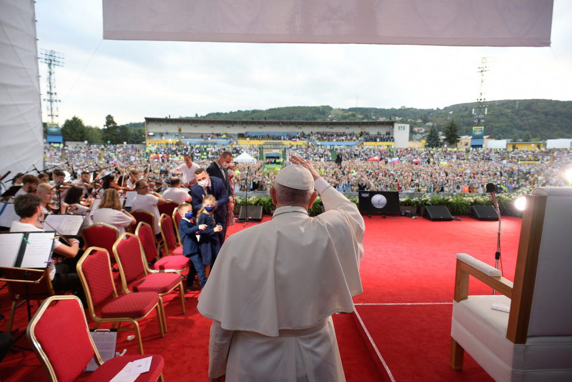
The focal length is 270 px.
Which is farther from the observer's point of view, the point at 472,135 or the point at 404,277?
the point at 472,135

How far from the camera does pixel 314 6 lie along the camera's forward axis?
4.67 feet

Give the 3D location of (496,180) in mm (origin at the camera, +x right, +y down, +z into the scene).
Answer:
(10877, -520, 14008)

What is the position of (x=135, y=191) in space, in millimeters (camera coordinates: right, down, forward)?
(-4023, 15, 7238)

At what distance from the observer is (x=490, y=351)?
1.79 metres

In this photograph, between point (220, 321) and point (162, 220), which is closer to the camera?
point (220, 321)

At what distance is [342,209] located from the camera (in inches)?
57.2

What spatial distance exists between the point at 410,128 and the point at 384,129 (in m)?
5.61

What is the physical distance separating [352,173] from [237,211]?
8157 mm

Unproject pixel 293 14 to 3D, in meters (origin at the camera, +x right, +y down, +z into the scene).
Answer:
(0.04, -0.93, 1.44)

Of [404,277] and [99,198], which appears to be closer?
[404,277]

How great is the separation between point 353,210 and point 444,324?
2547 mm

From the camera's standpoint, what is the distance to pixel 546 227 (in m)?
1.46

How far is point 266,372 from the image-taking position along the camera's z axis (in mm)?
1150

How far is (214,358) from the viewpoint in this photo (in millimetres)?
1221

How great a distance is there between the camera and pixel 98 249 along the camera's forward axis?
2.64 m

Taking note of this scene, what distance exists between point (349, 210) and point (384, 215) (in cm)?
882

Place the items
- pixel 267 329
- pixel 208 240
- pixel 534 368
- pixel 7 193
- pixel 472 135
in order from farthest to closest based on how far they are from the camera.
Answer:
1. pixel 472 135
2. pixel 7 193
3. pixel 208 240
4. pixel 534 368
5. pixel 267 329

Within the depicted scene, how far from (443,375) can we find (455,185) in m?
12.6

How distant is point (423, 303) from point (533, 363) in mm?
2077

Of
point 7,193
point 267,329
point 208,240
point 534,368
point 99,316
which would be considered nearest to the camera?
point 267,329

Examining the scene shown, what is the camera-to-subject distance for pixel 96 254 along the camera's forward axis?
263 centimetres

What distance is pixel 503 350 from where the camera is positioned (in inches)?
65.9
